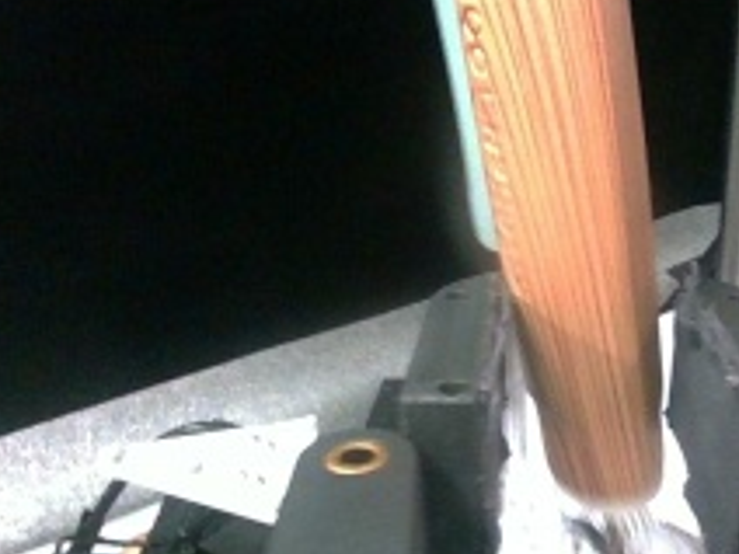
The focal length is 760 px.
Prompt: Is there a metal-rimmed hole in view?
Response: Yes, there is.

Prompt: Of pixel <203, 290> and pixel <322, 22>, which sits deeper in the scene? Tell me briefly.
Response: Pixel <203, 290>.

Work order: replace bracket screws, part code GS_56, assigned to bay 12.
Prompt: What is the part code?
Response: The part code is GS_56.

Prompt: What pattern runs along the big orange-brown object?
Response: It has fine lengthwise stripes, like wood grain.

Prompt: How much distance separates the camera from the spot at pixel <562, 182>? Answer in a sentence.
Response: The depth is 0.3 feet.

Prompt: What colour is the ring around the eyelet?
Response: Gold or brass.

